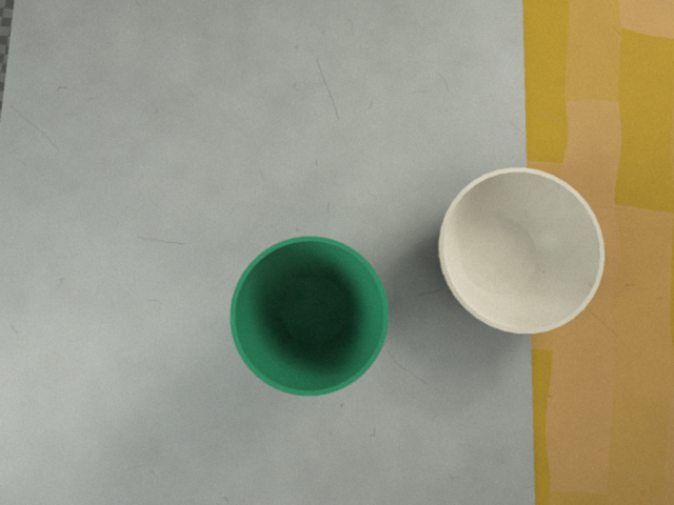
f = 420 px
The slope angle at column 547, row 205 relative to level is 60°.
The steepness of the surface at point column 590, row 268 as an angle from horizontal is 76°.
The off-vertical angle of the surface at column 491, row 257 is 90°.
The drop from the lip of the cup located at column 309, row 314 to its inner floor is 91 millimetres.
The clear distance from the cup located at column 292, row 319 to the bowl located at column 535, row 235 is 56 millimetres.
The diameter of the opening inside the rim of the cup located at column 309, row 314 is 77 millimetres.
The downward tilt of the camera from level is 84°.
